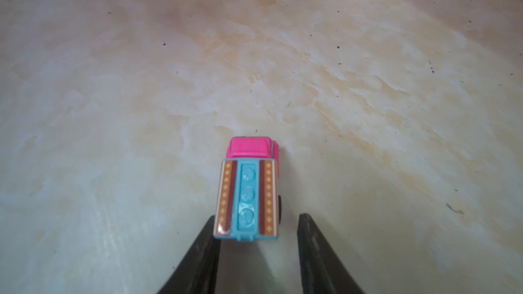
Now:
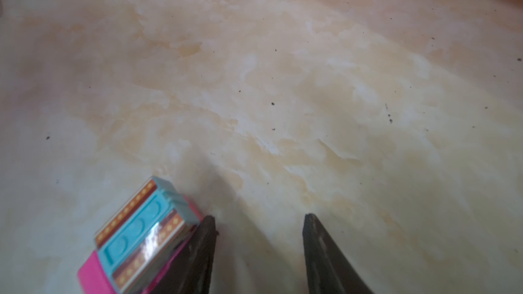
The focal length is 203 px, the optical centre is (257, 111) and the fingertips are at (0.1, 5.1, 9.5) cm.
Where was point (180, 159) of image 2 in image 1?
[269, 72]
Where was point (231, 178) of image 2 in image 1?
[309, 89]
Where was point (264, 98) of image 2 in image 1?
[331, 43]
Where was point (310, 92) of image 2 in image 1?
[367, 44]
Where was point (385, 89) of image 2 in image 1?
[429, 50]
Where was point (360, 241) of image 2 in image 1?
[409, 139]
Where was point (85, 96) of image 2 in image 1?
[188, 21]
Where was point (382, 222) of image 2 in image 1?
[425, 131]
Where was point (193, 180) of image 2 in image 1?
[280, 86]
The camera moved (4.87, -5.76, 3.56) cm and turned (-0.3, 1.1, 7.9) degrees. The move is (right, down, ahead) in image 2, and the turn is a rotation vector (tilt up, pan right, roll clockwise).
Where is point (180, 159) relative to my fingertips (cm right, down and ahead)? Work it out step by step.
Same point in image 1: (269, 72)
Lens distortion: small, but non-square pixels can throw off triangulation
Depth by eye ~ 12.3 cm
Right of the camera ~ -4.6 cm
Down from the camera ~ 2.7 cm
From the fingertips = (right, down, depth) - fingertips = (-4.6, 2.7, 12.3) - (0.1, 5.1, 9.5) = (-4.7, -2.4, 2.8) cm
Would the fingertips close on that exact spot? no
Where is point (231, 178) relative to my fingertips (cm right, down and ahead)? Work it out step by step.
Same point in image 1: (309, 89)
Lens distortion: small
With the camera's turn undone = (309, 89) rotated by (0.3, -1.1, -7.9) degrees = (301, 81)
Disparity in y = 81 - 178 = -97 px
Pixels from centre = 81 - 111 = -30 px
Depth = (focal length * move down - pixels from centre * move ahead) / disparity = (203 * (-5.76) - (-30) * 3.56) / (-97) = (-1169.28 - (-106.8)) / (-97) = -1062.48 / (-97) = 11.0 cm
Right of the camera ~ -1.4 cm
Down from the camera ~ 3.3 cm
From the fingertips = (right, down, depth) - fingertips = (-1.4, 3.3, 11.0) - (0.1, 5.1, 9.5) = (-1.5, -1.8, 1.5) cm
Would the fingertips close on that exact spot? no
